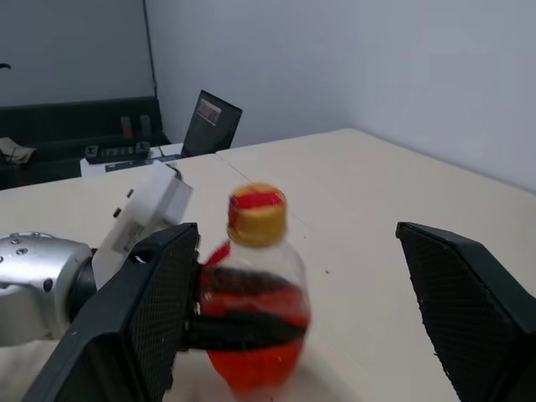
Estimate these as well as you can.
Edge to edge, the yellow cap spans 2.8 centimetres.
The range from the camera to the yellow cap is 16.0 centimetres.
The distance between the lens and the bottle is 16.7 centimetres.
